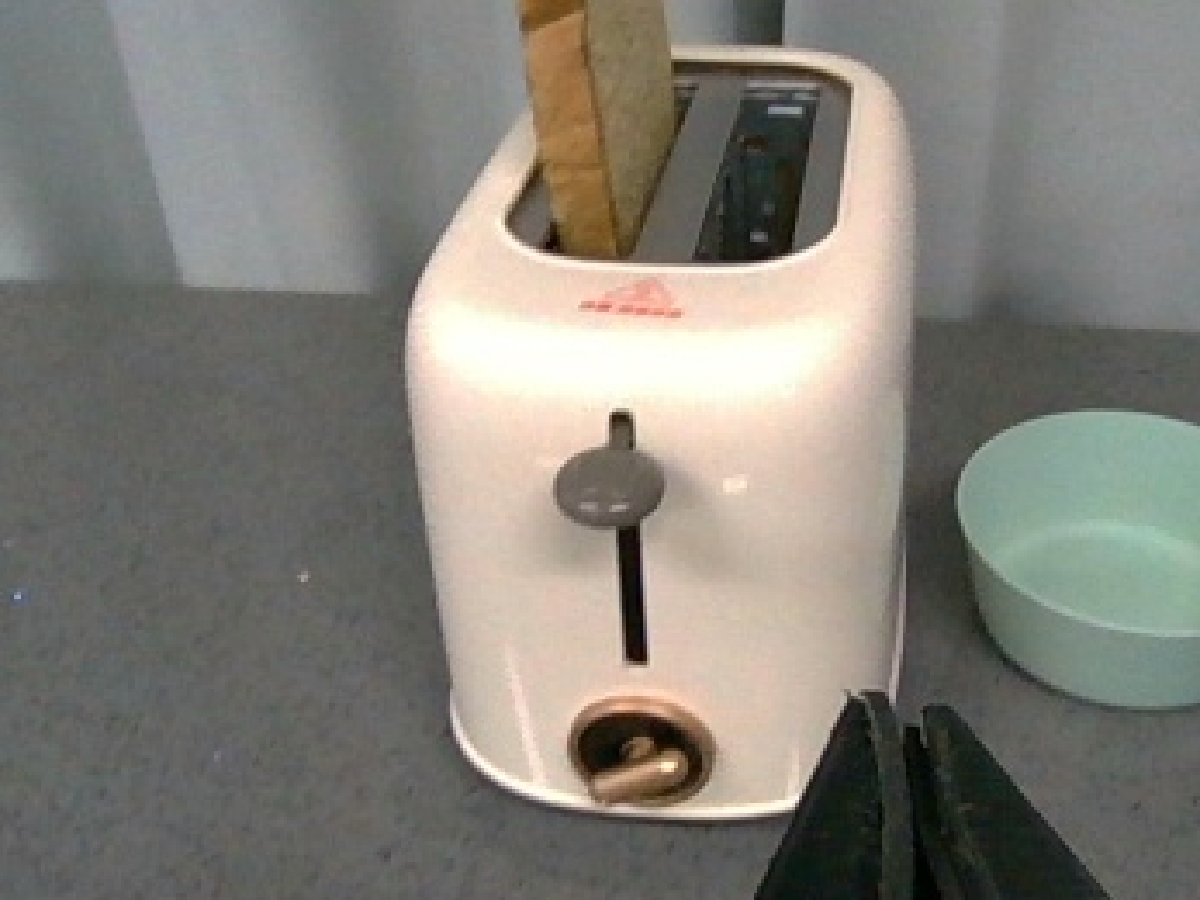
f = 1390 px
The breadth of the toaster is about 11.8 cm.
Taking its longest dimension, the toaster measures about 16.8 cm.
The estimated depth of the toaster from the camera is 30.5 cm.
